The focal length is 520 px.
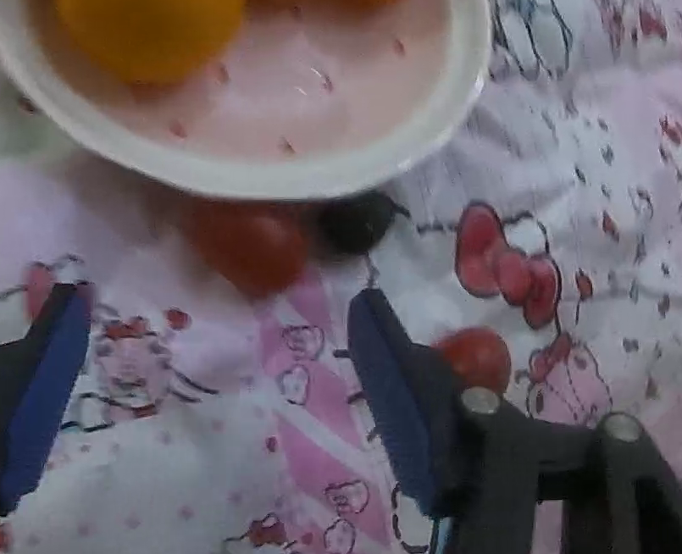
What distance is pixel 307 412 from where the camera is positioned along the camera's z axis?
16.4 cm

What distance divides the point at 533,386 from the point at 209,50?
170 mm

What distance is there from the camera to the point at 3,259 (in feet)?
0.422

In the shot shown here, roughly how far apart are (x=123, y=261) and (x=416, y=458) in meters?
0.107

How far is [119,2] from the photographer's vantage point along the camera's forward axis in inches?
4.63

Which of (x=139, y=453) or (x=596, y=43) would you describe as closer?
(x=139, y=453)

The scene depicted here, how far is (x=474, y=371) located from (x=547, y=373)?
0.170 feet

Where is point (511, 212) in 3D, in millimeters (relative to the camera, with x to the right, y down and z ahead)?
(70, -23, 205)

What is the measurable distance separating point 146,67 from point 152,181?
0.037 meters

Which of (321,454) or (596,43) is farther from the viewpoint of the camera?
(596,43)

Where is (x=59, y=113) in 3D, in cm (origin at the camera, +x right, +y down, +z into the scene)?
(-7.9, -4.5, 12.6)

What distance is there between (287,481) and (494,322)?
0.094m

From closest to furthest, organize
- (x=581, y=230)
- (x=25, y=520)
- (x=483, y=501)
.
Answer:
(x=483, y=501) < (x=25, y=520) < (x=581, y=230)

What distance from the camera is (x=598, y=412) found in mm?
200

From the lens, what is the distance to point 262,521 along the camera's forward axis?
149mm

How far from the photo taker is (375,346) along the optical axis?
0.349 feet

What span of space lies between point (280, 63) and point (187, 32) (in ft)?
0.187

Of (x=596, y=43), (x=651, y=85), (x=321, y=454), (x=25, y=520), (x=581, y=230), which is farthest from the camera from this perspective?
(x=651, y=85)

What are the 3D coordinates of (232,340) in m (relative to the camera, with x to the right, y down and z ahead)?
(-0.032, 0.020, 0.157)

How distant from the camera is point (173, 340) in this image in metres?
0.149

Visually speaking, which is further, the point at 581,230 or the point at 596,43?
the point at 596,43

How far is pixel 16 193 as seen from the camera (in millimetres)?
134

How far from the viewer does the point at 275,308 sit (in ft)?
0.541
